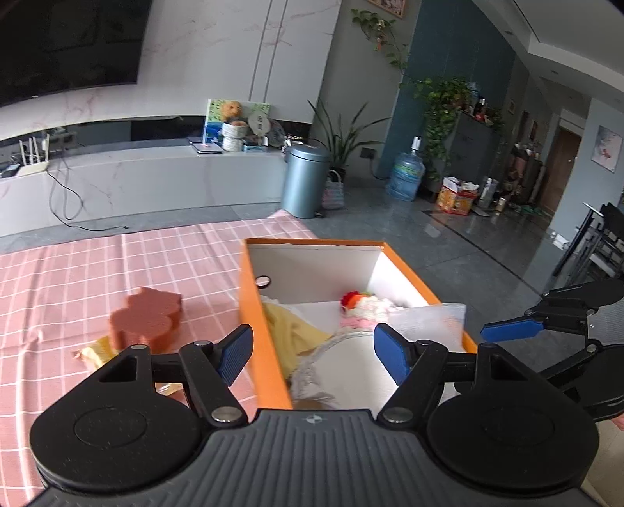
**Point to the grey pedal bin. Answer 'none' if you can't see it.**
(306, 179)

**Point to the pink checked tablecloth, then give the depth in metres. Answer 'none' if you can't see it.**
(78, 281), 0.36m

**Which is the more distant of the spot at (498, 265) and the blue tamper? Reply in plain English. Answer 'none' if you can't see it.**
none

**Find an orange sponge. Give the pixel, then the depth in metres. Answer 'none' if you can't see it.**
(148, 316), 0.29m

